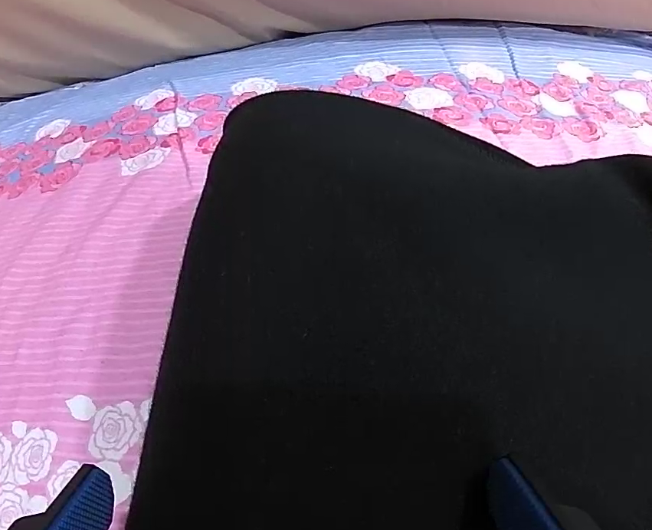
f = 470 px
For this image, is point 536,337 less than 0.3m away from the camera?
Yes.

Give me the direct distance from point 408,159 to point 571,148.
~0.192m.

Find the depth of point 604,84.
~0.360m.

